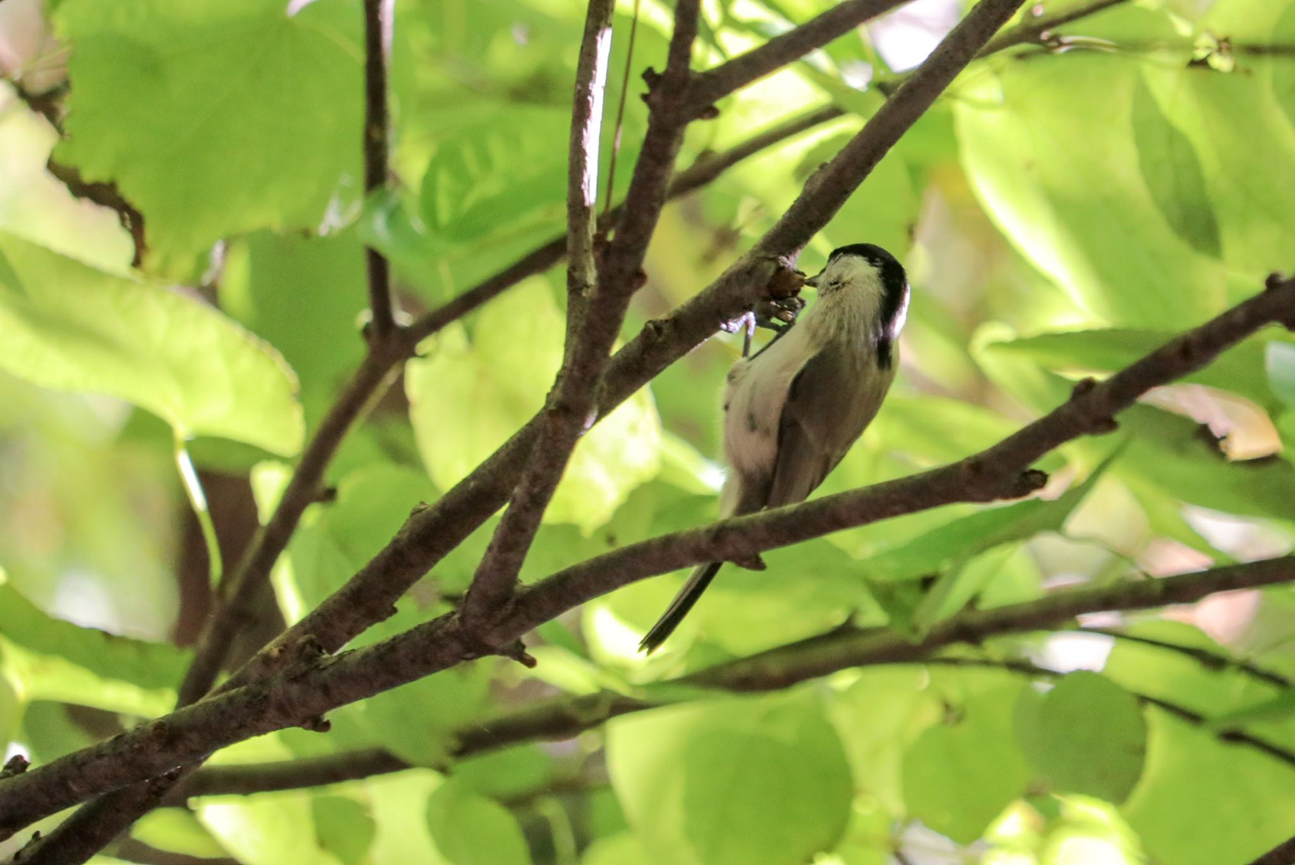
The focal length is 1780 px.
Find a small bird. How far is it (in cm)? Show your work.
Location: (805, 395)
Edges: (650, 652), (891, 255)
Apparent span = √((891 - 650)² + (652 - 255)²) = 464 px
Actual span ≈ 11.3 cm
Depth = focal length · actual span / apparent span = 1780 · 11.3 / 464 = 43.3 cm
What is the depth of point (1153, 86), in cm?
41.8
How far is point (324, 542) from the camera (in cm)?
42.4
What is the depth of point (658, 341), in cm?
34.4
